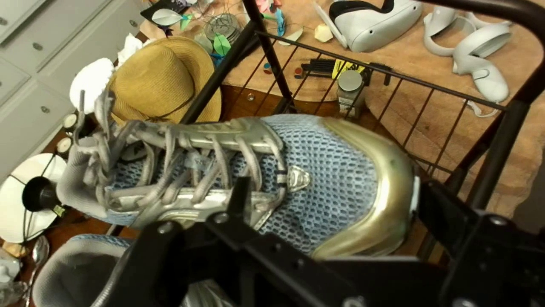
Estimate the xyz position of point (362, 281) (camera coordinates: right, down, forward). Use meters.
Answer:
(0.024, 0.035, 0.087)

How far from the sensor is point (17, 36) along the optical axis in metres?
1.422

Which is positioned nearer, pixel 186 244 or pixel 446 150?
pixel 186 244

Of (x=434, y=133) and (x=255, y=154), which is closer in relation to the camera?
(x=255, y=154)

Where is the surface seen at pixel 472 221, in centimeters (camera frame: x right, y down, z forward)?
(7.6, 2.6, 12.1)

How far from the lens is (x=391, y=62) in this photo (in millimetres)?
646

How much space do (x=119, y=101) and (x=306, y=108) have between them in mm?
410

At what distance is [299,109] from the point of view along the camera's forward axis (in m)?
0.681

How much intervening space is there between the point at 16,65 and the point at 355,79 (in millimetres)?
1681

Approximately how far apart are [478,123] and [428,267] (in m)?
0.573

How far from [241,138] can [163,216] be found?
0.063 m

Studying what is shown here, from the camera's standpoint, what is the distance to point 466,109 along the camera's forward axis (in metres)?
0.575

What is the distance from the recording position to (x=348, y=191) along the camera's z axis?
0.533ft

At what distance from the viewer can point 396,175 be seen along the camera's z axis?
15.4 cm

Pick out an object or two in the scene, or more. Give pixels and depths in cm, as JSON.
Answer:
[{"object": "straw hat", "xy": [158, 81], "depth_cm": 66.2}, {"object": "white headset", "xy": [383, 25], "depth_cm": 60.4}]

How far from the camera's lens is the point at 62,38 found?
1551 mm

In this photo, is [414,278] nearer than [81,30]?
Yes

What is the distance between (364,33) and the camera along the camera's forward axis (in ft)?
2.003
